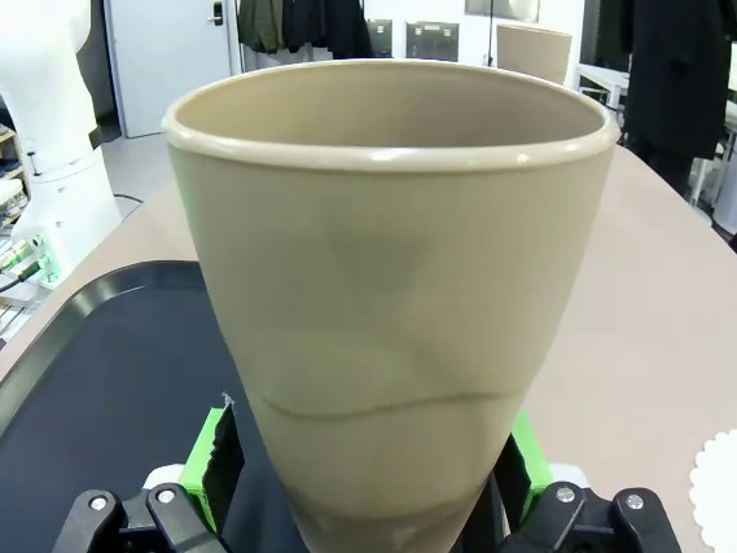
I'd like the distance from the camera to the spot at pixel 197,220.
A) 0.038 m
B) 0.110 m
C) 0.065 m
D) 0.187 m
C)

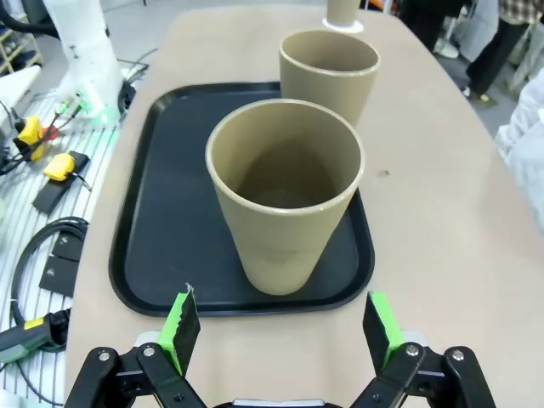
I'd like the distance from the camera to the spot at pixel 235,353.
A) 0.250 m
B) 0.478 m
A)

